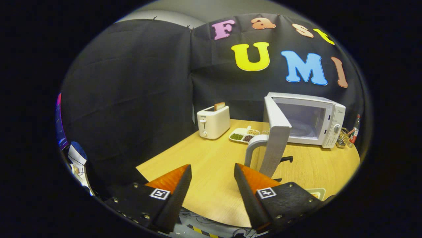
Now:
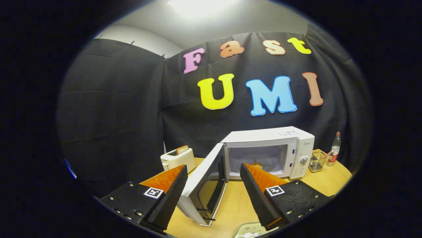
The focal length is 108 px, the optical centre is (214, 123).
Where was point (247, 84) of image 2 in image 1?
[282, 53]
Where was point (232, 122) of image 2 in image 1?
[267, 85]
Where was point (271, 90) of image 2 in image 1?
[304, 62]
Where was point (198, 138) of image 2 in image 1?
[231, 98]
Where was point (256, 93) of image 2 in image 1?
[291, 62]
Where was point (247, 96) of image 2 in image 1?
[283, 63]
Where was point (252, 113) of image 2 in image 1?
[287, 79]
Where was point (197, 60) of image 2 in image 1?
[228, 29]
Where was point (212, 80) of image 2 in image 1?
[247, 45]
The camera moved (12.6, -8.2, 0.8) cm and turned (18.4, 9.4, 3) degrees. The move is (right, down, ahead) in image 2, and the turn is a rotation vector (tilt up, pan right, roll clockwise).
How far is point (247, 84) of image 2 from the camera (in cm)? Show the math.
Same point in image 1: (282, 53)
Lens distortion: too large to triangulate
Depth by eye ≈ 72.4 cm
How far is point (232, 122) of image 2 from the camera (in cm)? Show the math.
Same point in image 1: (267, 85)
Lens distortion: too large to triangulate
Depth by eye ≈ 79.4 cm
